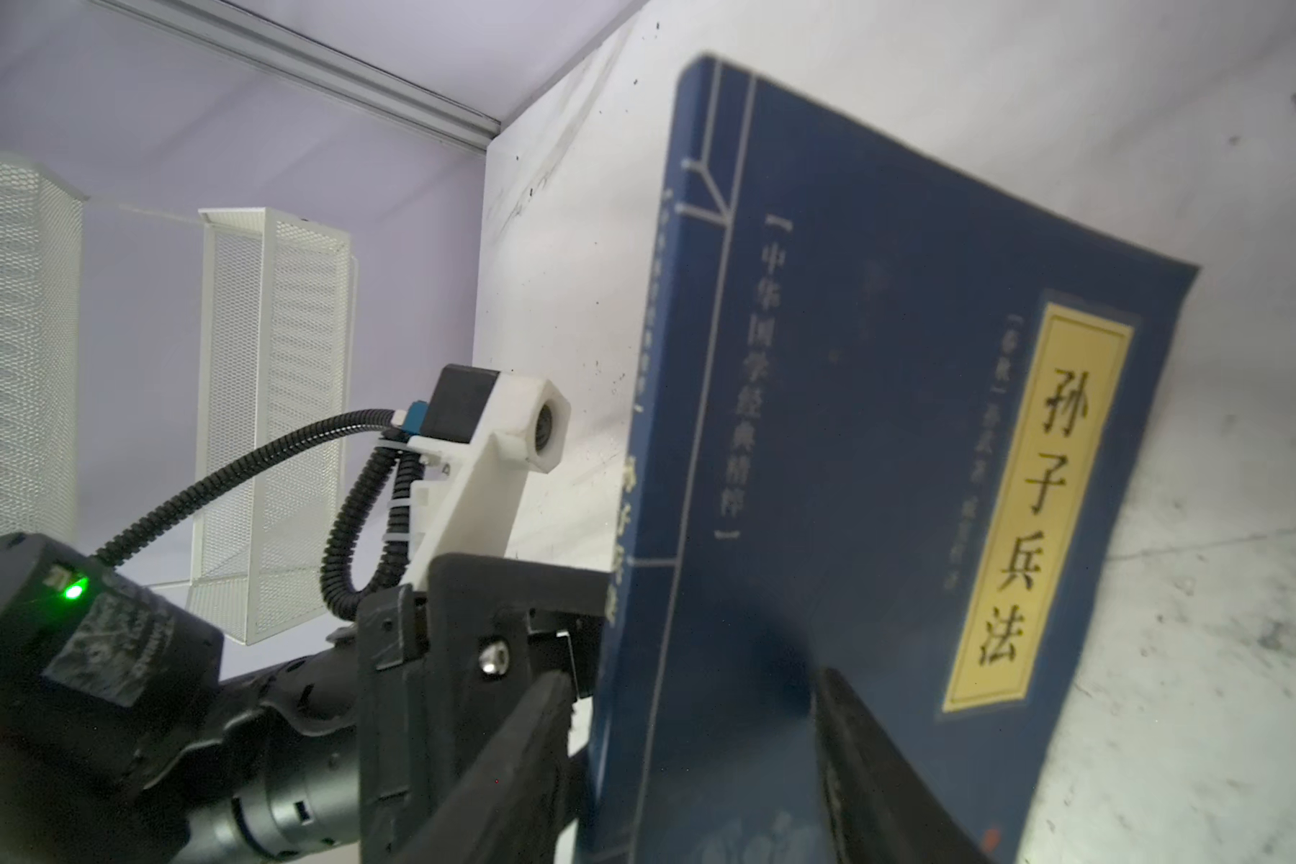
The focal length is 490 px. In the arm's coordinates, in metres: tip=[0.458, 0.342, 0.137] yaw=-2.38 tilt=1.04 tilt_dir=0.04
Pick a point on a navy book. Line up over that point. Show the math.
Navy book: pixel (900, 364)
Where the gripper would land: (939, 608)
Offset right in the picture: about 0.038 m (as if seen from straight overhead; perspective puts the point's pixel left of the landing spot)
Offset up in the picture: about 0.057 m
Picture right, in the arm's axes = (cos(yaw), sin(yaw)) = (cos(-2.38), sin(-2.38)) = (-0.724, -0.690)
Picture up, in the arm's axes = (-sin(yaw), cos(yaw)) = (0.690, -0.724)
Move = offset right * picture right + offset up * picture up = 0.038 * (-0.724, -0.690) + 0.057 * (0.690, -0.724) = (0.012, -0.067) m
Target = tip + move = (0.458, 0.342) + (0.012, -0.067) = (0.470, 0.275) m
Distance to move = sqrt(0.012^2 + (-0.067)^2) = 0.068 m
Lined up before moving (within 0.02 m)? 0.068 >= 0.02, so no
